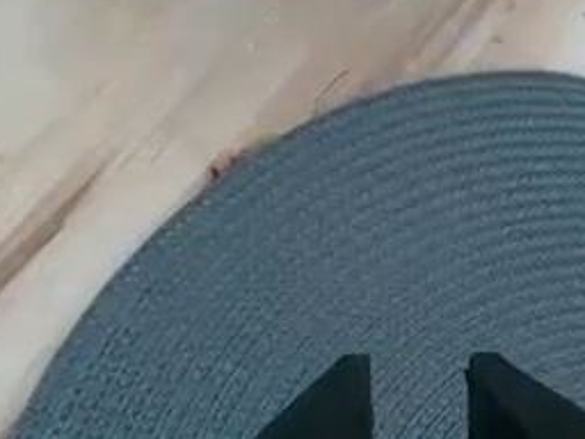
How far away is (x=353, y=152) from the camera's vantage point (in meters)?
0.22

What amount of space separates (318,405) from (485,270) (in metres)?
0.14

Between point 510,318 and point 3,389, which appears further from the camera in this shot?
point 510,318

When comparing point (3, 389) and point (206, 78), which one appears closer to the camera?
point (3, 389)

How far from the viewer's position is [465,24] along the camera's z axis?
251mm

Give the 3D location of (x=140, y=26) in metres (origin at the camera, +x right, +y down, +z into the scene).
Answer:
(-0.044, -0.057, 0.228)

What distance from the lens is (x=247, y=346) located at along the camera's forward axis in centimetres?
19.6

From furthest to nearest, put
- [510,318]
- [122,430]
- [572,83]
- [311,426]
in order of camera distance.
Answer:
[572,83], [510,318], [122,430], [311,426]

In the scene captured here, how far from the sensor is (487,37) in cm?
25.1

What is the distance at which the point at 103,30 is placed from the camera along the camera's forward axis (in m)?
0.23

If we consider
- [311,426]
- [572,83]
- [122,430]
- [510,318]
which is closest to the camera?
[311,426]

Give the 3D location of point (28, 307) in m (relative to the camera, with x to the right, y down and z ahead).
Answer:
(-0.067, 0.023, 0.192)

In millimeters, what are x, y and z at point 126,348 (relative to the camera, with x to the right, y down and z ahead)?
(-42, 33, 191)

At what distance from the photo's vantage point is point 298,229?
21.1cm

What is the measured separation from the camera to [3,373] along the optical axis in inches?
7.30

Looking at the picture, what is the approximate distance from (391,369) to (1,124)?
126 millimetres

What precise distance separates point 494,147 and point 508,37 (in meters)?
0.04

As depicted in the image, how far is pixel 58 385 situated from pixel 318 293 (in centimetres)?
7.1

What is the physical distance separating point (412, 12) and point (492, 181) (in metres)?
0.07

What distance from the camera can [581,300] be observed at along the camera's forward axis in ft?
0.71

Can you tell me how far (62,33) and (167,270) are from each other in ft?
0.26

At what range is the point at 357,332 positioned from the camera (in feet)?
0.66

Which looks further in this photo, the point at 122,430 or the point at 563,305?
the point at 563,305
